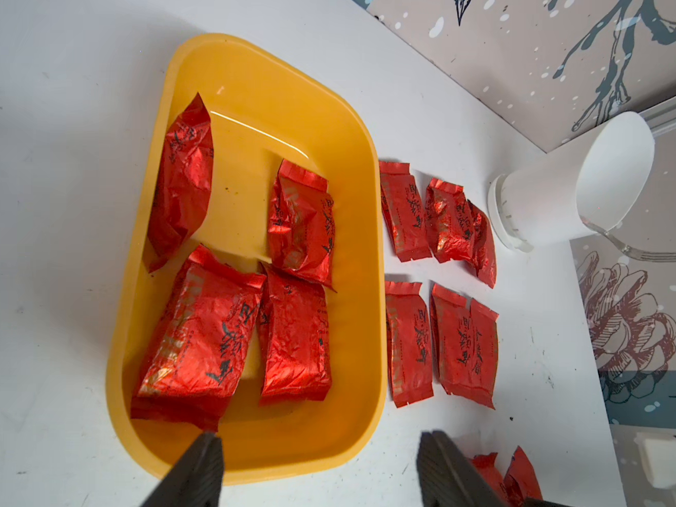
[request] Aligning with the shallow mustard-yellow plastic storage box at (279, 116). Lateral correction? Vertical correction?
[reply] 3.7 centimetres to the left, 5.1 centimetres up
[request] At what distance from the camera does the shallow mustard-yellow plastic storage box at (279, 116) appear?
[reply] around 28.6 centimetres
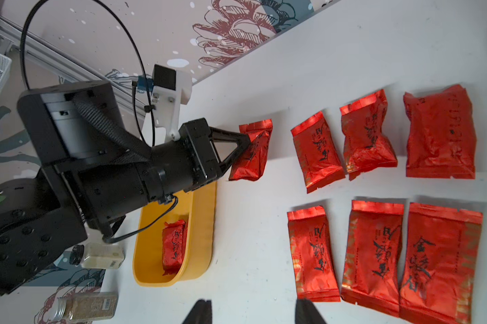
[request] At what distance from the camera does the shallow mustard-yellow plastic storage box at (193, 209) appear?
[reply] around 37.8 centimetres
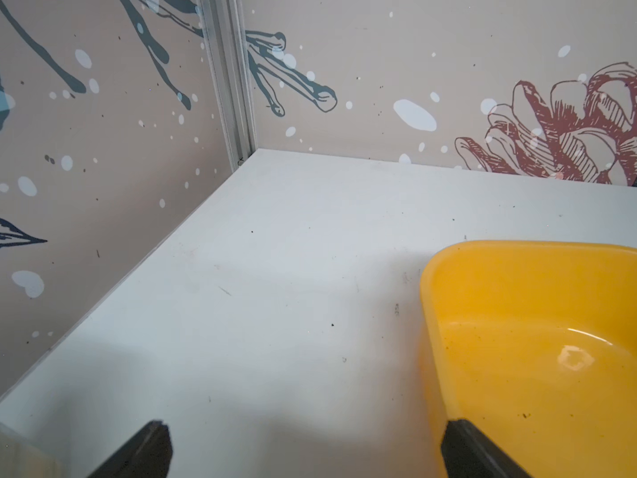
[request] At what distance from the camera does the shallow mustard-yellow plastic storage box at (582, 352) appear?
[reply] around 19.9 centimetres
